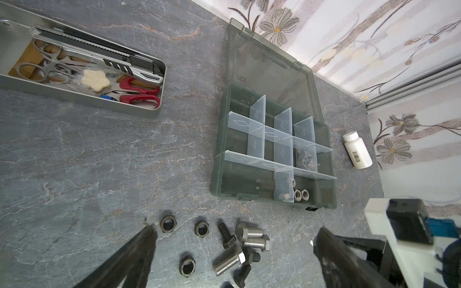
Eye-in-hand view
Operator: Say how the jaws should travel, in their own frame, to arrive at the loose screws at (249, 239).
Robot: 26 millimetres to the right / 180 millimetres down / 117 millimetres forward
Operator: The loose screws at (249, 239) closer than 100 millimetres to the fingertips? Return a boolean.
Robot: False
